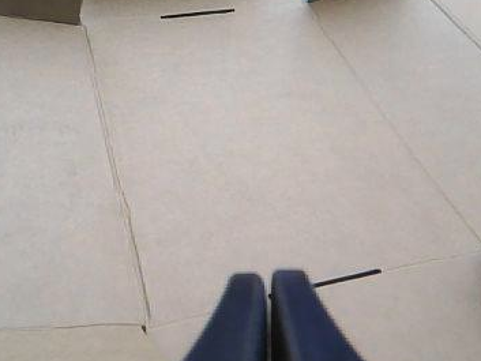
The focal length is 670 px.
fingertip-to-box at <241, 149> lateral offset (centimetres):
1.2 to the left
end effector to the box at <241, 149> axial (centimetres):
28.6
